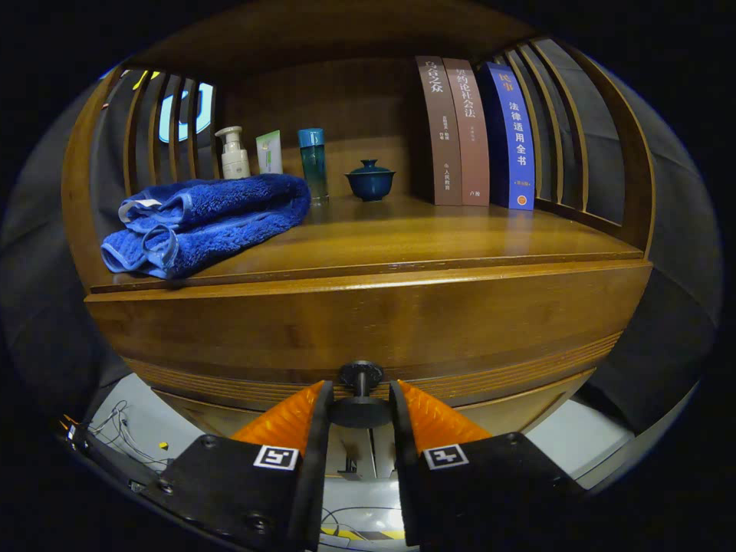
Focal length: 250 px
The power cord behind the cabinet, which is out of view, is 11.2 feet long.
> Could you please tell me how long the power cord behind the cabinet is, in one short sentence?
The power cord is 11.2 feet long.
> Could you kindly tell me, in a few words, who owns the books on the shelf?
Sorry, the photo can't tell.
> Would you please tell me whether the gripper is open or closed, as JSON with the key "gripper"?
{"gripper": "open"}
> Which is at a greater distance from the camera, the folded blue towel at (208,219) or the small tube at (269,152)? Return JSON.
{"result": "small tube"}
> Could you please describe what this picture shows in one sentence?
A gripper with black and orange fingers is in front of a wooden cabinet whose shelf holds a folded blue towel, some toiletries, a lidded bowl and several thick books.
